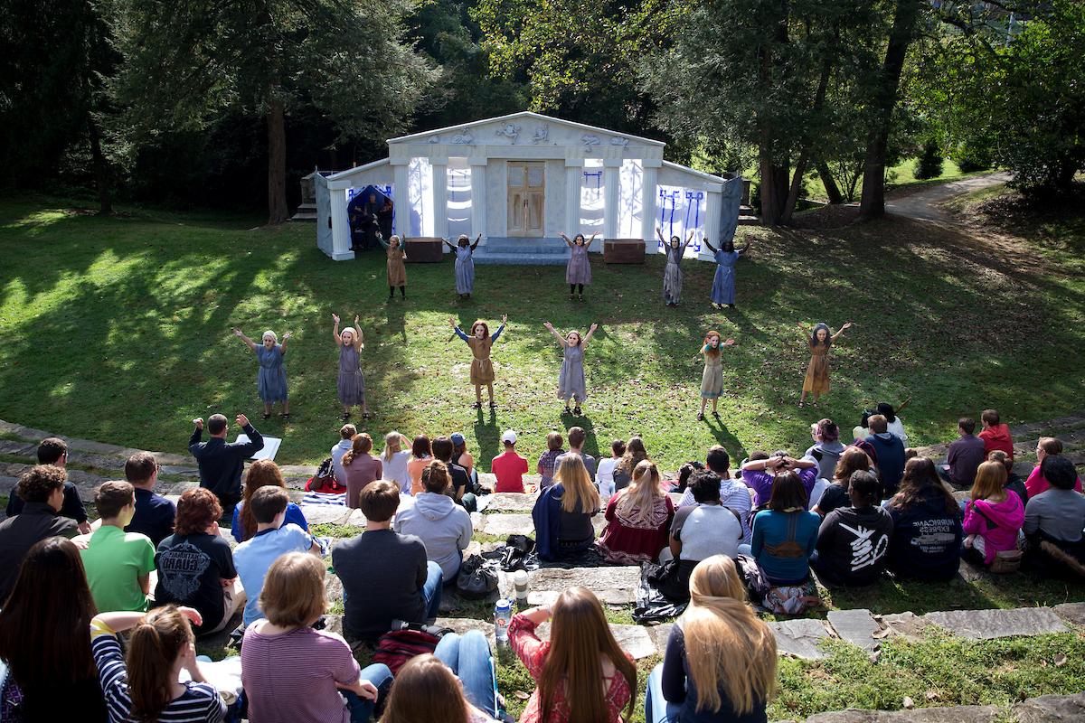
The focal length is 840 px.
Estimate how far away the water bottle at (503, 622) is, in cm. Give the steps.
Endpoints: (503, 598), (500, 645)
Physical size ~ 32.2 cm
Size in pixels = sqrt((503 - 500)**2 + (645 - 598)**2) = 47 px
Distance from the camera = focal length * physical size / size in pixels = 840 * 32.2 / 47 = 575.5 cm
